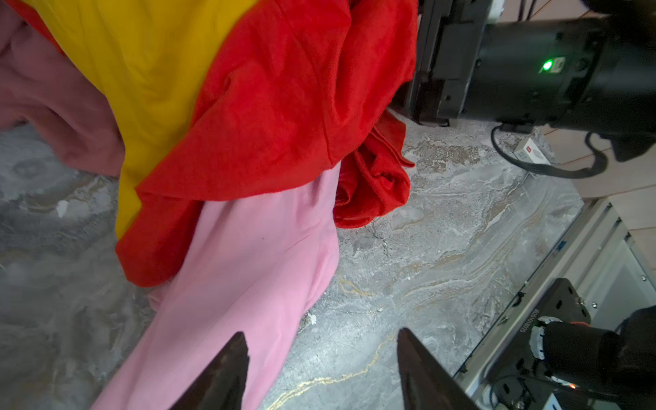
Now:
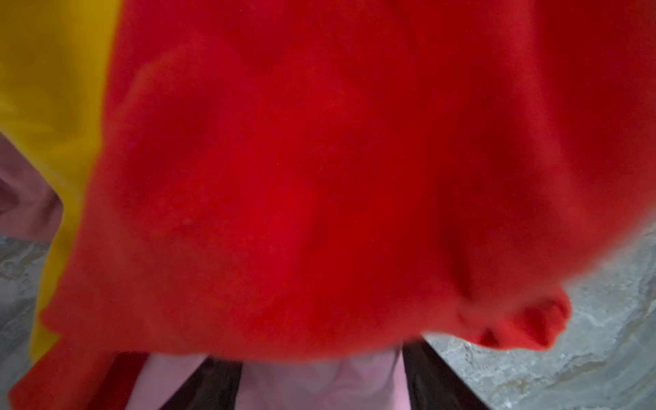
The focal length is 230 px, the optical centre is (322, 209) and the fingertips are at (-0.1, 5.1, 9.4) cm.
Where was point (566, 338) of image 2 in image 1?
[441, 241]
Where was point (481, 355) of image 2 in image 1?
[392, 250]
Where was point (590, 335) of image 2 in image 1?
[454, 240]
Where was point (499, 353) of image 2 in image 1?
[403, 249]
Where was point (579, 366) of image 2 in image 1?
[448, 257]
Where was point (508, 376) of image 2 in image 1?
[408, 262]
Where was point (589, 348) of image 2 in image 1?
[454, 247]
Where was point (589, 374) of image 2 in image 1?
[454, 261]
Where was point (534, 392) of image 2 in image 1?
[423, 271]
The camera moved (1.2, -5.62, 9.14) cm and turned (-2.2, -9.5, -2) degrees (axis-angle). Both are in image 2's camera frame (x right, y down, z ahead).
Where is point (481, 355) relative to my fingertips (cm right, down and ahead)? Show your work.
Same point in image 1: (392, 250)
Lens distortion: small
With the camera's turn undone = (392, 250) rotated by (2.2, 9.5, 2) degrees = (434, 247)
Parallax in y = 247 - 355 = -108 px
Pixels from centre = 247 - 209 = 38 px
Depth = (focal length * move down - pixels from centre * move ahead) / parallax = (230 * (-5.62) - 38 * 9.14) / (-108) = (-1292.6 - 347.32) / (-108) = -1639.92 / (-108) = 15.2 cm
Right of the camera ≈ 10.6 cm
Down from the camera ≈ 9.0 cm
From the fingertips = (right, down, depth) - fingertips = (10.6, 9.0, 15.2) - (-0.1, 5.1, 9.4) = (10.7, 3.9, 5.8) cm
If I closed now, would that point be between the fingertips? no
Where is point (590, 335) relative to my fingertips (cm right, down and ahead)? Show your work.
Same point in image 1: (454, 240)
Lens distortion: small
With the camera's turn undone = (454, 240) rotated by (2.2, 9.5, 2) degrees = (508, 240)
Parallax in y = 240 - 335 = -95 px
Pixels from centre = 240 - 209 = 31 px
Depth = (focal length * move down - pixels from centre * move ahead) / parallax = (230 * (-5.62) - 31 * 9.14) / (-95) = (-1292.6 - 283.34) / (-95) = -1575.94 / (-95) = 16.6 cm
Right of the camera ≈ 19.5 cm
Down from the camera ≈ 8.5 cm
From the fingertips = (right, down, depth) - fingertips = (19.5, 8.5, 16.6) - (-0.1, 5.1, 9.4) = (19.6, 3.4, 7.2) cm
If I closed now, would that point be between the fingertips? no
